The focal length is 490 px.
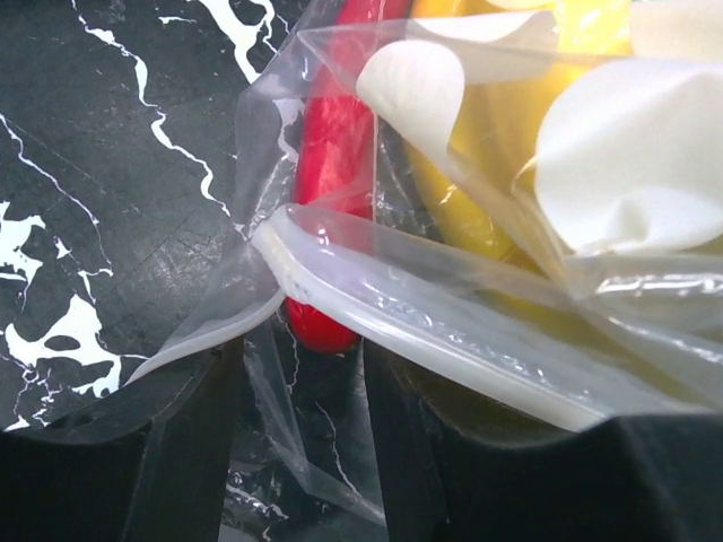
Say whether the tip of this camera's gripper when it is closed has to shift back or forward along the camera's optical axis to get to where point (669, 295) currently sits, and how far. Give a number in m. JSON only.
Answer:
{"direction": "forward", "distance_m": 0.021}

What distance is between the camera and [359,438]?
6.32 inches

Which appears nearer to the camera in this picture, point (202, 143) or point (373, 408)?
point (373, 408)

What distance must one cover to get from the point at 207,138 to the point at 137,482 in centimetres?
12.1

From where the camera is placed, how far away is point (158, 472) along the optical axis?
0.066m

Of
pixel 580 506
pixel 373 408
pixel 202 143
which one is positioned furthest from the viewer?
pixel 202 143

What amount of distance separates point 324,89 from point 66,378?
0.395 feet

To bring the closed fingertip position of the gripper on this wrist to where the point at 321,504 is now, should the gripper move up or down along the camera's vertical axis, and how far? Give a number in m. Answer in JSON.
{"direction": "down", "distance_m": 0.056}

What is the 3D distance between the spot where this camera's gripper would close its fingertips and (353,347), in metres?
0.020

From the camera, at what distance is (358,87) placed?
0.152 meters

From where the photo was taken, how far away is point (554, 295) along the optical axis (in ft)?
0.546

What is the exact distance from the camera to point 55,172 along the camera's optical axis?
0.142 meters

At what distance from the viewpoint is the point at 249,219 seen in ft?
0.511

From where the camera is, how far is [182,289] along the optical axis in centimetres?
14.9

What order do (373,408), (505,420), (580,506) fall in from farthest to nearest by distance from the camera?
1. (373,408)
2. (505,420)
3. (580,506)

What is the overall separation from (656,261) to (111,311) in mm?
175

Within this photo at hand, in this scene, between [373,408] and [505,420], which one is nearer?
[505,420]

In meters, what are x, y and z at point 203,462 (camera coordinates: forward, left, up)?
(0.094, 0.032, -0.038)

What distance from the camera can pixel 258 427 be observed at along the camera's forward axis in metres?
0.153

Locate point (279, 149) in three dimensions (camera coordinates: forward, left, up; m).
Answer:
(0.159, 0.027, 0.040)

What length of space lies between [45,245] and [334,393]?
0.335ft

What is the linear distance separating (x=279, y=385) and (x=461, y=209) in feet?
0.271

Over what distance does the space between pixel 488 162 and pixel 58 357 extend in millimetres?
148

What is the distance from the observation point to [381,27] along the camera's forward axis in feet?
0.516

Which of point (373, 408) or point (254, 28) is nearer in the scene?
point (373, 408)

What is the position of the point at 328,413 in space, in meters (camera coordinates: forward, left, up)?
(0.158, 0.011, -0.047)

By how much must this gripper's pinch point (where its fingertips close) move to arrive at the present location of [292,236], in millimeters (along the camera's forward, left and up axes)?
(-15, 0, 29)
